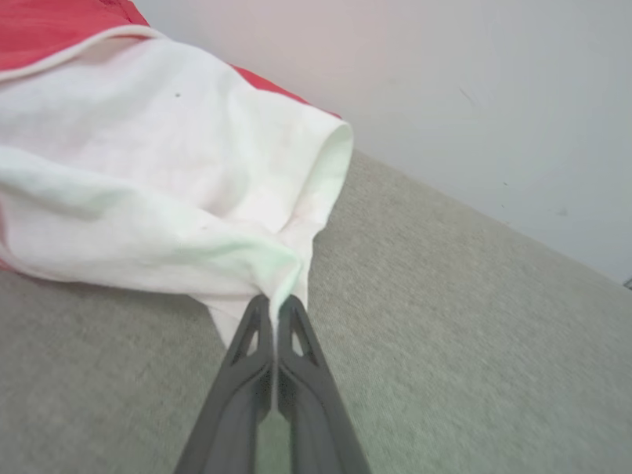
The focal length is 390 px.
In terms of distance from the camera, does the point at x=518, y=467 exceed the plain pale wall located at x=514, y=74?
no
Please report the distance between the lens and the point at x=373, y=139. No need to be exact. Use a full sentence.
The camera sees the point at x=373, y=139 at a depth of 0.45 m.
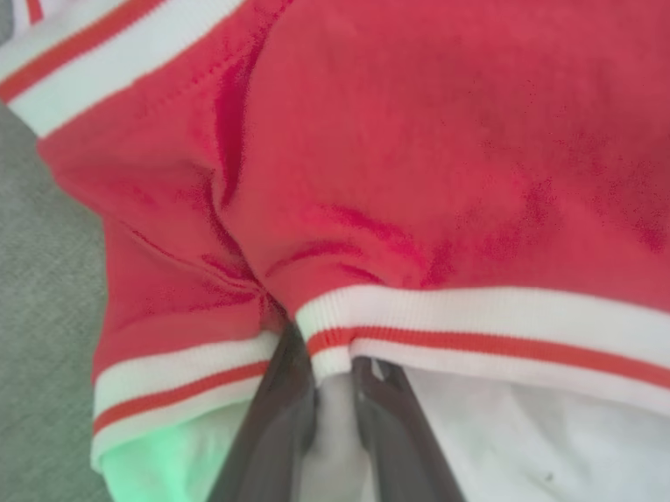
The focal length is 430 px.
Please report the distance between the lens and the point at x=16, y=373. No need to be exact. Use a full sentence.
The camera sees the point at x=16, y=373 at a depth of 0.11 m.
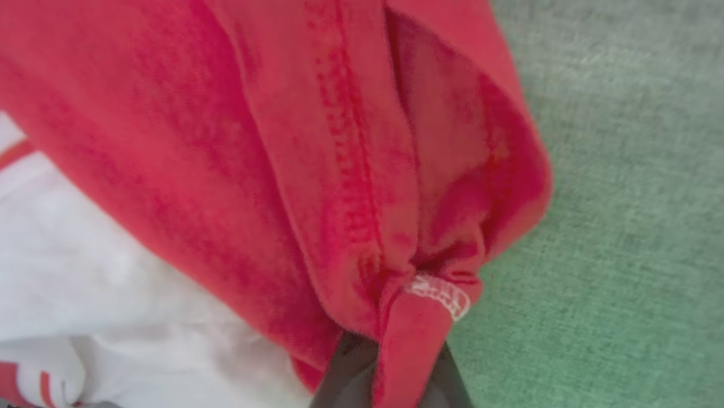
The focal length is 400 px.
Please report the distance between the lens and the point at x=697, y=306. No need to be exact. Use a full sentence.
The camera sees the point at x=697, y=306 at a depth of 0.08 m.
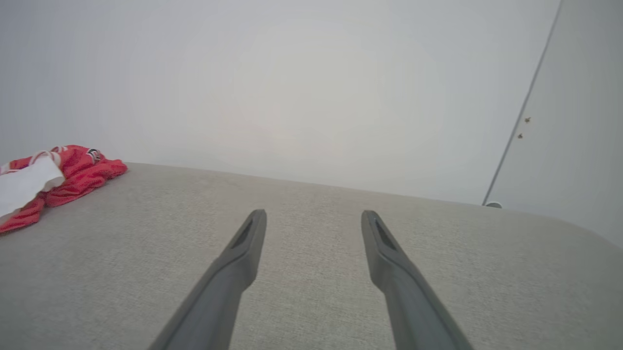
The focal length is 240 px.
Please report the distance between the lens and the garment located at x=53, y=175. No need to be exact. Use a full sentence.
The camera sees the garment located at x=53, y=175 at a depth of 0.34 m.
